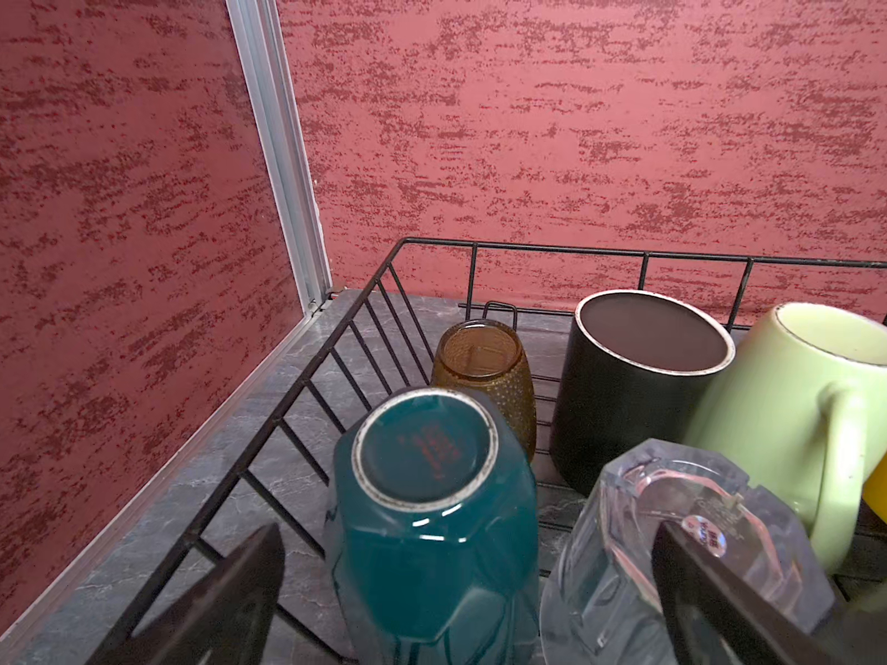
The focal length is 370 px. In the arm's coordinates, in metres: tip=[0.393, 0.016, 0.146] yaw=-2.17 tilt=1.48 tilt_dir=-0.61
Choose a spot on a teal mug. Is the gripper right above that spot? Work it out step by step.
Teal mug: pixel (428, 507)
Spot straight below the gripper: (466, 557)
Offset right in the picture ≈ -0.011 m
Offset up in the picture ≈ 0.008 m
Picture right, in the arm's axes = (cos(yaw), sin(yaw)) = (cos(-2.17), sin(-2.17)) = (-0.564, -0.826)
Picture up, in the arm's axes = (-sin(yaw), cos(yaw)) = (0.826, -0.564)
Move = offset right × picture right + offset up × picture up = -0.011 × (-0.564, -0.826) + 0.008 × (0.826, -0.564) = (0.013, 0.005) m
Goal = tip + move = (0.393, 0.016) + (0.013, 0.005) = (0.406, 0.021) m
Length of the move = √(0.013² + 0.005²) = 0.014 m
Lined up (within 0.02 m)? 0.014 < 0.02, so yes
